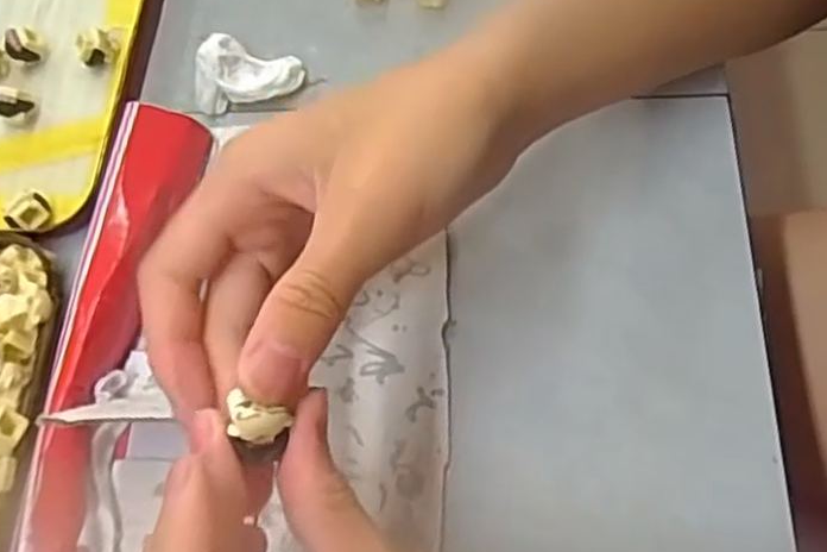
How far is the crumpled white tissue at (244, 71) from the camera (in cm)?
34.9
